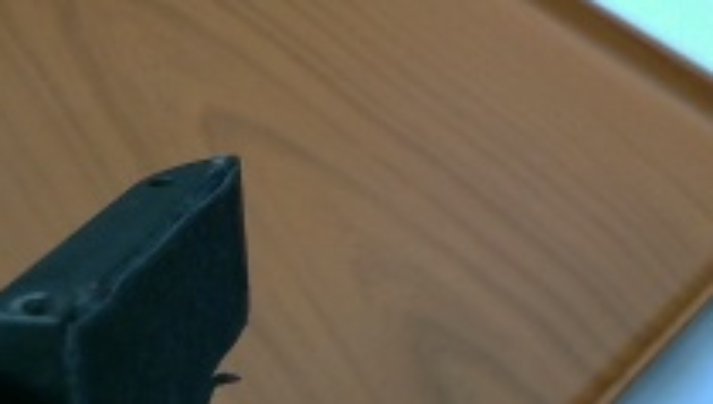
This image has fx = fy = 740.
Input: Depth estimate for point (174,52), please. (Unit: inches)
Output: In camera coordinates, point (174,52) has a depth of 10.4 inches.
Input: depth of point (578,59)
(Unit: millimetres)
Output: Measured from the camera, point (578,59) is 234 millimetres away.
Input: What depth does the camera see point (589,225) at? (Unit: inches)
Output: The camera sees point (589,225) at a depth of 7.8 inches.
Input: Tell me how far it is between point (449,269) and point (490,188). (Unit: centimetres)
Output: The segment joining point (449,269) and point (490,188) has a length of 2.9 centimetres.
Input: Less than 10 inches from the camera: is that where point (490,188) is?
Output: yes
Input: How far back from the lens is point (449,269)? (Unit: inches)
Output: Point (449,269) lies at roughly 7.7 inches from the camera.
